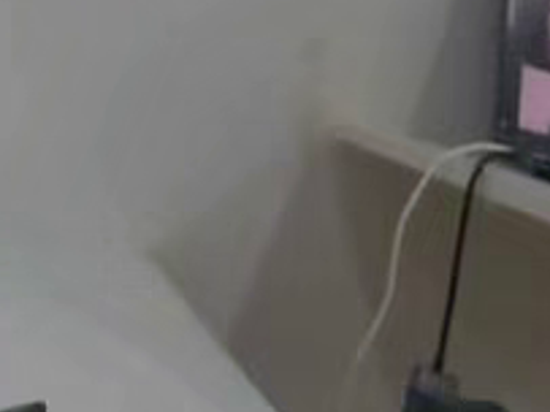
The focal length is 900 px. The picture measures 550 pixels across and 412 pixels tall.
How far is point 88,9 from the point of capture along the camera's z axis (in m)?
0.724

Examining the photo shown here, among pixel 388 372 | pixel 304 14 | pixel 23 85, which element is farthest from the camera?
pixel 388 372

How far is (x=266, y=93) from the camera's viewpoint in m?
0.804

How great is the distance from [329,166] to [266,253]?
0.326ft

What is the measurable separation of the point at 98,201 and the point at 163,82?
11.7 cm

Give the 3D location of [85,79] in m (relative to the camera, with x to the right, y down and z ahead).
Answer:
(-0.160, -0.105, 0.736)

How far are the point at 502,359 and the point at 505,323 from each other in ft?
0.128

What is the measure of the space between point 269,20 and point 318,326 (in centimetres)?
29.7

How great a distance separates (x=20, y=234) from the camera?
73.3 cm

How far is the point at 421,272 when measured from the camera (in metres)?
0.864

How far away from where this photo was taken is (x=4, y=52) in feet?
2.314

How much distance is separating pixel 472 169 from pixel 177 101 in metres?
0.276

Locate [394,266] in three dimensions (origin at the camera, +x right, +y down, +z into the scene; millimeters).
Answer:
(108, 56, 840)

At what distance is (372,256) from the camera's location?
87.7 cm

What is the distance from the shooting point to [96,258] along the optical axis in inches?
28.57

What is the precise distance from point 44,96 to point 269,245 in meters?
0.250

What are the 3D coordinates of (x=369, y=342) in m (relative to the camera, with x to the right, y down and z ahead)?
(0.091, 0.134, 0.893)

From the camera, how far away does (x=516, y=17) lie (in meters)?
0.804

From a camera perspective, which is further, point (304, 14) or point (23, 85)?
point (304, 14)

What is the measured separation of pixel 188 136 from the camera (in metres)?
0.783

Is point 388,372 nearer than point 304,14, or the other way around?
point 304,14

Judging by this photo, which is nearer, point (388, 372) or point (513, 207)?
point (513, 207)

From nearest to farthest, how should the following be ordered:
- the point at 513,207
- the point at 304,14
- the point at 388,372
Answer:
1. the point at 513,207
2. the point at 304,14
3. the point at 388,372
